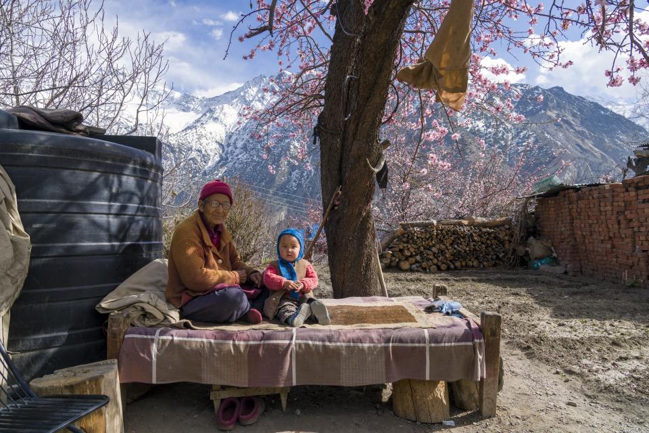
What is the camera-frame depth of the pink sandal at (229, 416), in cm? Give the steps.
Edges: (232, 397), (223, 430)
Real size across the line of sight ~ 22.7 cm
Apparent size = sqrt((232 - 223)**2 + (430 - 397)**2) = 34 px
Focal length ~ 400 px
Distance = focal length * real size / apparent size = 400 * 22.7 / 34 = 267.1 cm
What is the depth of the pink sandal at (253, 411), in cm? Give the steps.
Edges: (251, 396), (251, 424)
Real size across the line of sight ~ 18.7 cm
Apparent size = 424 - 396 = 28 px
Distance = focal length * real size / apparent size = 400 * 18.7 / 28 = 267.1 cm
